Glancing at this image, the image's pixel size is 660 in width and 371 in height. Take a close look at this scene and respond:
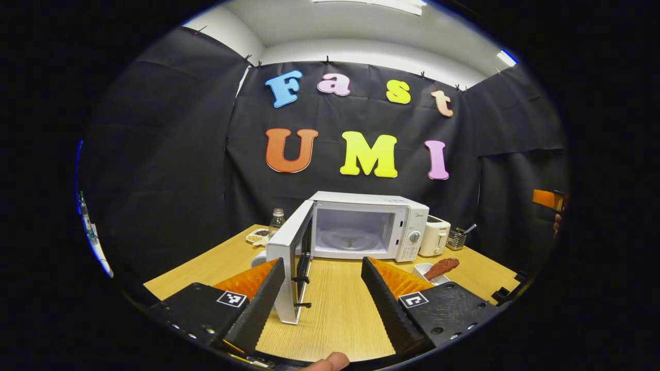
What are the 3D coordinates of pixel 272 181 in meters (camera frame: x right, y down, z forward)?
(-0.314, -0.041, 0.915)

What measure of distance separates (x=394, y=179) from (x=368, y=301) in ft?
2.60

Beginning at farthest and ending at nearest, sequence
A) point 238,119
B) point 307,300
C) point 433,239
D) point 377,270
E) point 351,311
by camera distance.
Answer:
1. point 238,119
2. point 433,239
3. point 307,300
4. point 351,311
5. point 377,270

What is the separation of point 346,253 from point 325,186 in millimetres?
483

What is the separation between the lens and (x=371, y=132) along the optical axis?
0.94 metres

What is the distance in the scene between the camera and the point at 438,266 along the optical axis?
1.174 ft

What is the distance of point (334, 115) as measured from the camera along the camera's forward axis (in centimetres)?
94.2

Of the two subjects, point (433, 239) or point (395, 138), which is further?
point (395, 138)

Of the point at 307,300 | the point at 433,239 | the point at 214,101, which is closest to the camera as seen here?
the point at 307,300

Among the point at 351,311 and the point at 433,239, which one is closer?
the point at 351,311

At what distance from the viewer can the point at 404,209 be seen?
1.611 ft

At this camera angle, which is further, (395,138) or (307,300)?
(395,138)

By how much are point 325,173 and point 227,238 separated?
2.556ft

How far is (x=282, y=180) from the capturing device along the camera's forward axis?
0.92 meters

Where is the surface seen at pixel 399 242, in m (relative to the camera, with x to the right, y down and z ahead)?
(0.252, 0.216, 0.506)

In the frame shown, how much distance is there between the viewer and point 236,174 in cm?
89.9

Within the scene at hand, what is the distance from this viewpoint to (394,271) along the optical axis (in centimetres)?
10.9

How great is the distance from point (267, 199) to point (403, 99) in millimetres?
1193

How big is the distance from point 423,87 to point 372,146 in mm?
776

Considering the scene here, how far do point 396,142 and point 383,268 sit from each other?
0.98 meters

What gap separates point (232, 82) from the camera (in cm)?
74.6

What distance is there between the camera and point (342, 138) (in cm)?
94.1

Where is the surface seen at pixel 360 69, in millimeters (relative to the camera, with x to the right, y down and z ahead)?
(257, -1020, 929)
